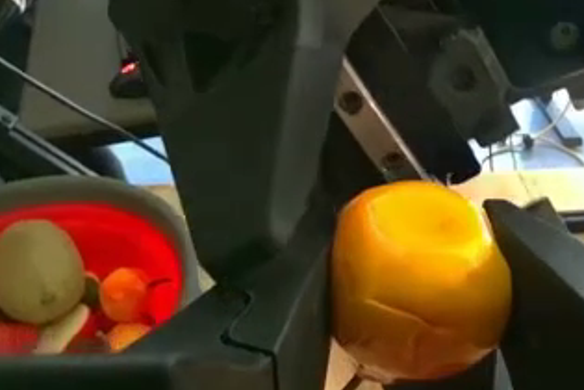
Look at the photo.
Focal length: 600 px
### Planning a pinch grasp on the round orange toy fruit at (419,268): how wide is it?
2.6 cm

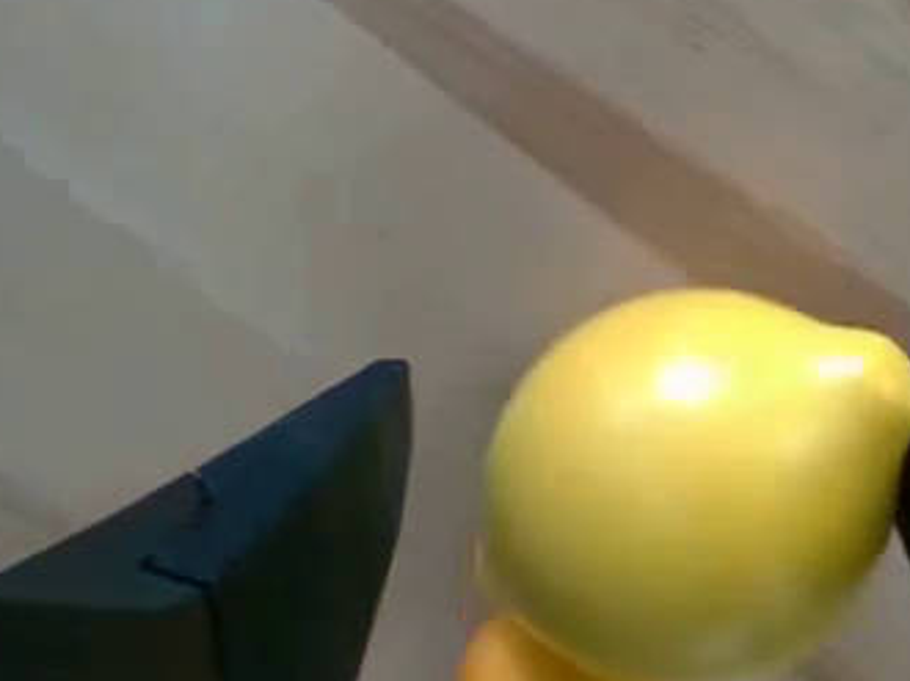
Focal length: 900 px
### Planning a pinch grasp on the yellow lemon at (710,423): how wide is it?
4.3 cm

